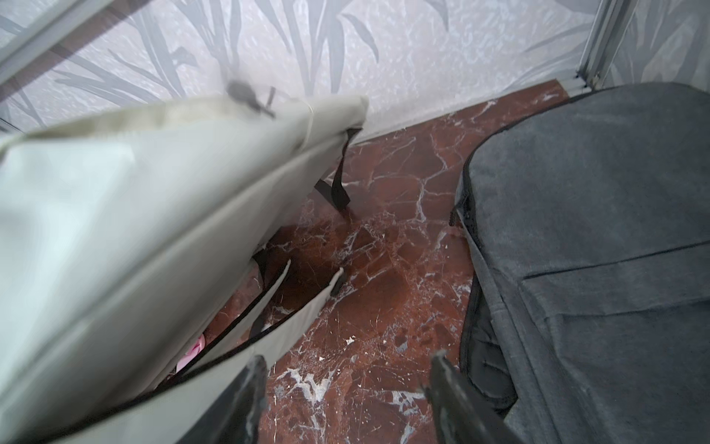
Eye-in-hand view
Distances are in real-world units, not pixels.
Give me the direct distance from the point at (556, 31) to the point at (222, 34). Tell me briefly. -> Roughly 23.1 inches.
Which object, the point at (515, 100) or the point at (489, 260), has more distance to the camera? Tell me briefly. -> The point at (515, 100) is further.
Verify: the point at (556, 31) has smaller depth from the camera than the point at (470, 269). -> No.
Give an estimate of the distance between the point at (489, 260) and the point at (470, 269). Tell me briefly. -> Just about 1.3 inches.
Please tell me the depth of the point at (222, 34) as seen from the camera. Tell me briefly. -> 17.4 inches or so.
Estimate the distance that separates the point at (476, 22) and the point at (243, 418). Tell me briefly. -> My estimate is 22.6 inches.
Which is farther out, the point at (243, 418) or the point at (476, 22)? Tell me briefly. -> It's the point at (476, 22).
